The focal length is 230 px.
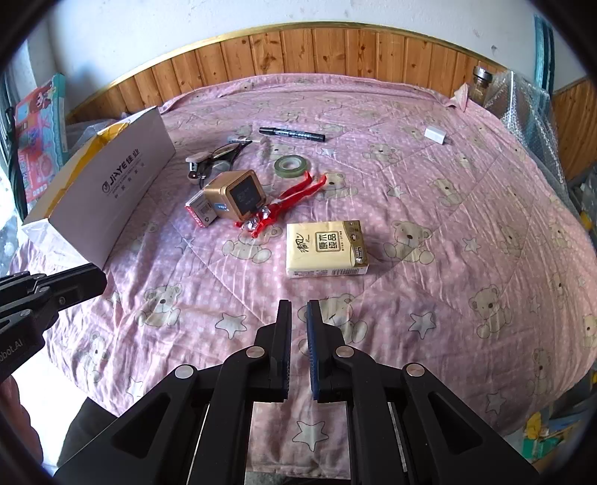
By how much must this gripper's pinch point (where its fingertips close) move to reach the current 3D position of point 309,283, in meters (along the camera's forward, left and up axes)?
(0.091, -0.012, 0.002)

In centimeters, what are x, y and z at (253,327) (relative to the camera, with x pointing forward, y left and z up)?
(19.7, 3.8, -7.3)

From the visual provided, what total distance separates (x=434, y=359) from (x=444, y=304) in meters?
0.057

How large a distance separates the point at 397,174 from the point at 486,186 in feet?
0.565

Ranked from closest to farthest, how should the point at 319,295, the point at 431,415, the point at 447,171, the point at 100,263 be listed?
the point at 431,415 < the point at 319,295 < the point at 100,263 < the point at 447,171

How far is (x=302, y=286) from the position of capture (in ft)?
0.718

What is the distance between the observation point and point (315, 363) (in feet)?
0.245

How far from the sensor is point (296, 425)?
143mm

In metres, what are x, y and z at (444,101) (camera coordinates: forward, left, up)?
(0.485, -0.456, 0.447)

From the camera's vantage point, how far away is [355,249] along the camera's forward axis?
21.2 cm

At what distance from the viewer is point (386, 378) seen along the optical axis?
0.067 meters

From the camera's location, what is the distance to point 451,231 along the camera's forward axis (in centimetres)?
23.7

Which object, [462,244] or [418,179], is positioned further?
[418,179]

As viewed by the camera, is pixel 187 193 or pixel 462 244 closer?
pixel 462 244

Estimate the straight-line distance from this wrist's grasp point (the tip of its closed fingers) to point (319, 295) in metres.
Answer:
0.085

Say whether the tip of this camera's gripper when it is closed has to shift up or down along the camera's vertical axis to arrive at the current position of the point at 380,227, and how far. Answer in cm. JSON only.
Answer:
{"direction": "up", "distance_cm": 5.9}

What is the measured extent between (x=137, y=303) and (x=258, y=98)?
1.960 feet

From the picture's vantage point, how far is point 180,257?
25.2cm

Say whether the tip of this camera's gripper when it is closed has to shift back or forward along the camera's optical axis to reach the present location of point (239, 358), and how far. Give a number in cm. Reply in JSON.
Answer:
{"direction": "back", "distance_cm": 5.6}

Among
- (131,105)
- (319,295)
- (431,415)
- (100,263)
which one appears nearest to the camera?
(431,415)

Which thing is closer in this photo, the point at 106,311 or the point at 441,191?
the point at 106,311

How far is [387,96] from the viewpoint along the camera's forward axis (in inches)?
20.22

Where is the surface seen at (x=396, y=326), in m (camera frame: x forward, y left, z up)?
(0.184, -0.091, -0.071)

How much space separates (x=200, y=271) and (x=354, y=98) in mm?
559

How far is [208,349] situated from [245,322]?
4.5 centimetres

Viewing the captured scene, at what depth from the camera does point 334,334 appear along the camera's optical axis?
0.308ft

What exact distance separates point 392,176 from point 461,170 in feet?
0.484
